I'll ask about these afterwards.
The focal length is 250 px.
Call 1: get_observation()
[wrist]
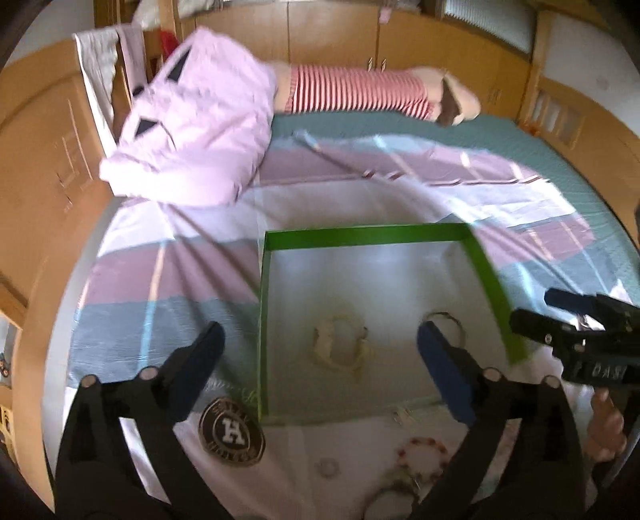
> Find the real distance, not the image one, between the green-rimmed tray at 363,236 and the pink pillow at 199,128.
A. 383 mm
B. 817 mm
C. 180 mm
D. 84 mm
A.
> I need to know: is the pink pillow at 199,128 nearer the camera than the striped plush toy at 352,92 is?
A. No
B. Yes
B.
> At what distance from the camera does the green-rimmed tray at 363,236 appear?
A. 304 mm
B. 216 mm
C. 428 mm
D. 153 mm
A.
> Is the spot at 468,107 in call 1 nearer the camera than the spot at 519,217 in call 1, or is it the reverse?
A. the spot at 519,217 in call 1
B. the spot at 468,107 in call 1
A.
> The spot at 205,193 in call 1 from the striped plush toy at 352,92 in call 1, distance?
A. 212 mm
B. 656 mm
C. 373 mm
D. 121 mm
B.
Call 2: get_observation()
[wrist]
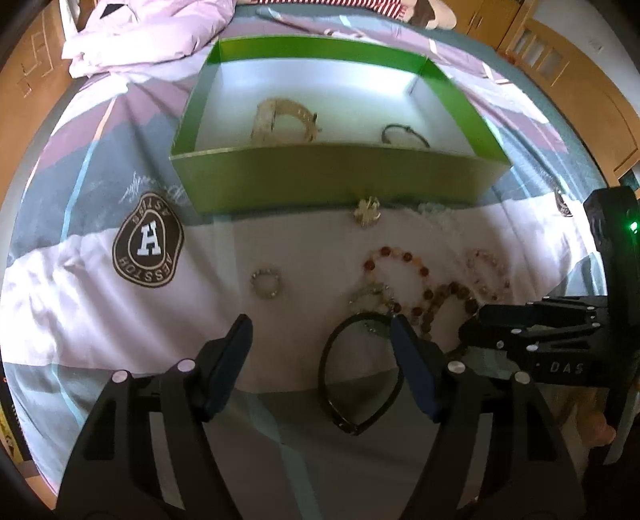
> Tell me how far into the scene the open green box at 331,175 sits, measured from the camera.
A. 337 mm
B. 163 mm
B.
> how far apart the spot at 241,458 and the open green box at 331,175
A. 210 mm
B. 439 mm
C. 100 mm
A.
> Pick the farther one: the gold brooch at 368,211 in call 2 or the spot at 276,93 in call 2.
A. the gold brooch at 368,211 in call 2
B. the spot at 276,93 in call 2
B.
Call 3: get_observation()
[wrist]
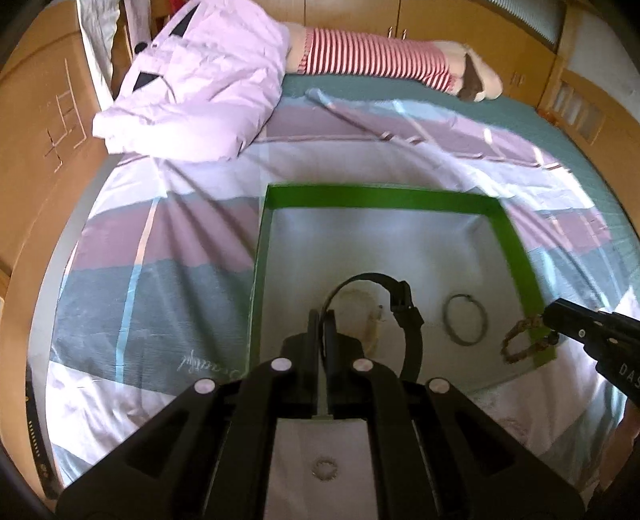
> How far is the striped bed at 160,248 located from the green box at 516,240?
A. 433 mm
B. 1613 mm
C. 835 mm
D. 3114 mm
A.
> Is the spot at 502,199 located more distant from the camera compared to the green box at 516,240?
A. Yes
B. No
A.
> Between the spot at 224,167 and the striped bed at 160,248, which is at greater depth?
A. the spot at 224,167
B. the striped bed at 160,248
A.
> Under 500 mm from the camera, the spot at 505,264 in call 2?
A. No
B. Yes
B.
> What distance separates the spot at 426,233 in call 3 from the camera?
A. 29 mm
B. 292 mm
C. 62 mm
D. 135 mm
B.
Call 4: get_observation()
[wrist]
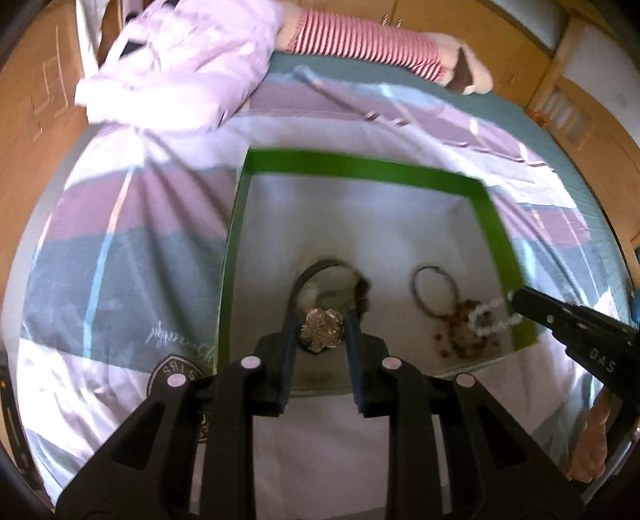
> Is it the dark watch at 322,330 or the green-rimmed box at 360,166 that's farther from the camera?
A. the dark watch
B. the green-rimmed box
B.
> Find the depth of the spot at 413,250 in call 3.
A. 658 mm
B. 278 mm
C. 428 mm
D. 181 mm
B.
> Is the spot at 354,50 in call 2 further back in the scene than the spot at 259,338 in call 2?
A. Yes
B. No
A.
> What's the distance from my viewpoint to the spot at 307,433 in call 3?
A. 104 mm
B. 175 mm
B.
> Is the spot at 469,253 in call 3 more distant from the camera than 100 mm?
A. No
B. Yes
B.
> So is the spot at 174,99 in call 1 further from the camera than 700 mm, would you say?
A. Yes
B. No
B.
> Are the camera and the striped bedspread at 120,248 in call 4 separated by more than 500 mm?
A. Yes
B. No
B.
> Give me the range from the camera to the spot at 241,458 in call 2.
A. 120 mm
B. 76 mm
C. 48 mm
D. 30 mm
A.
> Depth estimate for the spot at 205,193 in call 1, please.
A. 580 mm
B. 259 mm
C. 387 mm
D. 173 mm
C.
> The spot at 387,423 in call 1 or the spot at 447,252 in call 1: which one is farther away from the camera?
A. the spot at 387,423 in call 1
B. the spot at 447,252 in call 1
B.
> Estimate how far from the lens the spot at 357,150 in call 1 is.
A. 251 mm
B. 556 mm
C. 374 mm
B.
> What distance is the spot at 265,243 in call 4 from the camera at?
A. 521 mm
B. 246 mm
B.
